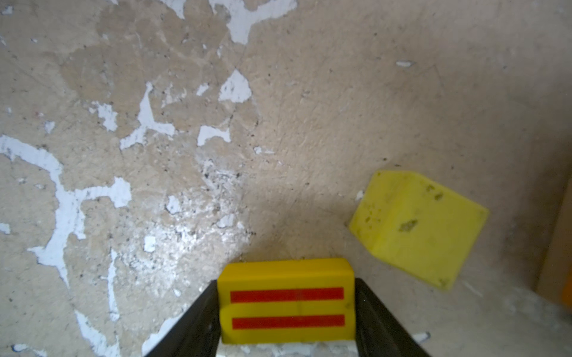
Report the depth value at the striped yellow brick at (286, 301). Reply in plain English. Looks like 3.2 inches.
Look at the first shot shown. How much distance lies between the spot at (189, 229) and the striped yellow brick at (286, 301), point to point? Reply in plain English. About 2.2 inches, straight-line.
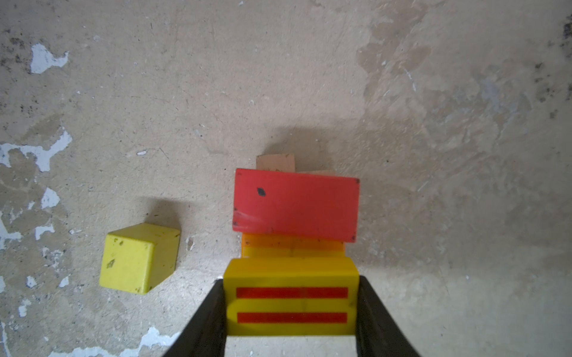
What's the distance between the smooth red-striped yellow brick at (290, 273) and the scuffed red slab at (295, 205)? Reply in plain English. Estimated: 1.1 inches.
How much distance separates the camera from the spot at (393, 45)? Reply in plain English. Looks like 5.4 inches.
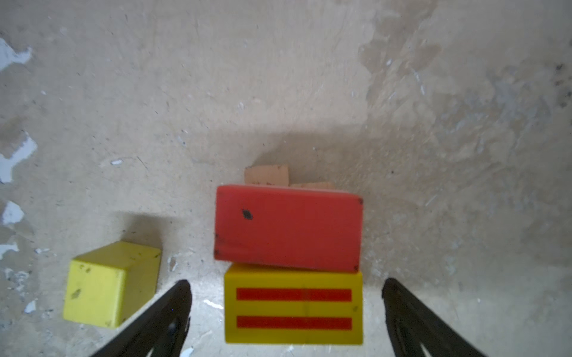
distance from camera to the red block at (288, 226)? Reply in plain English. Somewhere near 3.2 inches.
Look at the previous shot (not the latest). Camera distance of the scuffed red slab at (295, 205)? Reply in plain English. Roughly 3.8 inches.
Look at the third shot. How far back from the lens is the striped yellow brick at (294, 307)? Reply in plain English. Depth: 3.2 inches.
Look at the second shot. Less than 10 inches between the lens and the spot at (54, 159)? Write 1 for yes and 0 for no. 1
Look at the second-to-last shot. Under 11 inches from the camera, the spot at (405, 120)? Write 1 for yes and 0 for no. 1
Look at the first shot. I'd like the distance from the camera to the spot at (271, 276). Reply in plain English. The spot at (271, 276) sits about 3.3 inches away.
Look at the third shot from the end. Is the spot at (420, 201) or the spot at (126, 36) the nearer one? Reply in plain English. Pretty sure it's the spot at (420, 201).
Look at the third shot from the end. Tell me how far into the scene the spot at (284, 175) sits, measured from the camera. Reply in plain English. Close to 3.8 inches.
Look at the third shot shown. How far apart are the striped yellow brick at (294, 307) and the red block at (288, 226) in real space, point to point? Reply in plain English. Best guess: 1.2 inches.
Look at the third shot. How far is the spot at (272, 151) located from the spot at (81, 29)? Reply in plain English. About 5.7 inches apart.
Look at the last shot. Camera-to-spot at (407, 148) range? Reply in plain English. The spot at (407, 148) sits about 4.8 inches away.
